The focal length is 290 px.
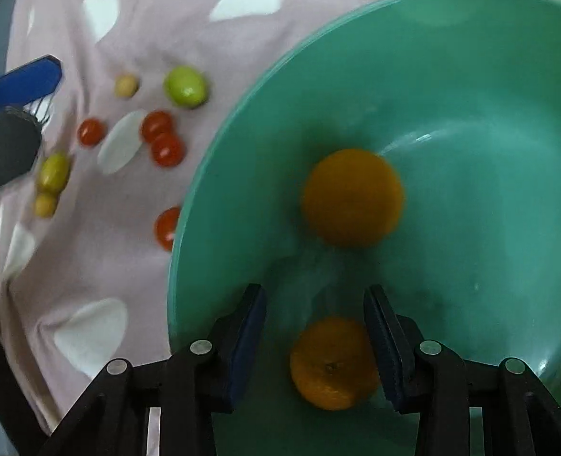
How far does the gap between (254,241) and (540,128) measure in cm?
15.9

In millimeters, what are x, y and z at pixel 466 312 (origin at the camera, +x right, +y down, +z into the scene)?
(90, 43, 119)

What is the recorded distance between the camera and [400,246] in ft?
0.442

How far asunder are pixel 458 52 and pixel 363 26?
42mm

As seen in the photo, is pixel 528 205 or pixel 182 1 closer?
pixel 528 205

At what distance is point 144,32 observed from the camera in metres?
0.241

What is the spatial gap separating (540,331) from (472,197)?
0.270 feet

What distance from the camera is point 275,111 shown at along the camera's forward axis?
110 millimetres

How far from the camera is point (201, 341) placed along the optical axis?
0.281ft

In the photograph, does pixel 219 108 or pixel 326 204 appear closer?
pixel 326 204

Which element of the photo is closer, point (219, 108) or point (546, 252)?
point (546, 252)

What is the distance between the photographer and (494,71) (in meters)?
0.097

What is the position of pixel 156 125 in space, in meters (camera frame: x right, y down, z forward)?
(-0.098, -0.078, 0.204)

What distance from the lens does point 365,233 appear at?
0.127 m

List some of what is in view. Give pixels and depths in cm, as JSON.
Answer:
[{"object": "wide green plastic bowl", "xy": [532, 128], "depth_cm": 10.5}, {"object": "green lime-like fruit", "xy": [187, 86], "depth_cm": 20.4}, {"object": "small tan round fruit", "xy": [127, 85], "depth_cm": 25.8}]

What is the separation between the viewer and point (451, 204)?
0.430ft

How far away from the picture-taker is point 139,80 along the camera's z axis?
0.884 ft

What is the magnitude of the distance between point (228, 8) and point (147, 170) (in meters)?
0.178
